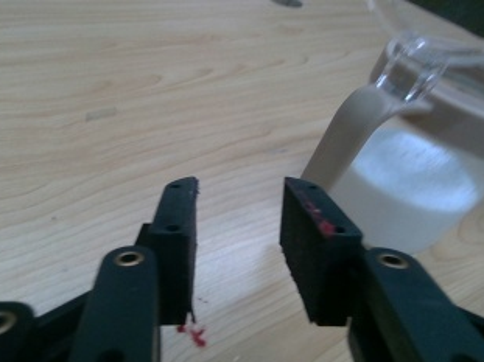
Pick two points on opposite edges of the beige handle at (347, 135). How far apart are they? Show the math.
Real span ≈ 4.8 cm
Edges: (305, 168), (396, 97)
Span in pixels = sqrt((396 - 305)^2 + (168 - 97)^2) = 115 px
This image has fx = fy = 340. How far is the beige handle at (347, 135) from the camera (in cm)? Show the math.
Distance from the camera = focal length * real span / span in pixels = 340 * 4.8 / 115 = 14.2 cm
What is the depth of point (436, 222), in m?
0.171
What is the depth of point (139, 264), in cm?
6.9
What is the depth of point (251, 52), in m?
0.343
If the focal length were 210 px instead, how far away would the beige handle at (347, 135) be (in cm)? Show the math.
Distance from the camera = focal length * real span / span in pixels = 210 * 4.8 / 115 = 8.8 cm
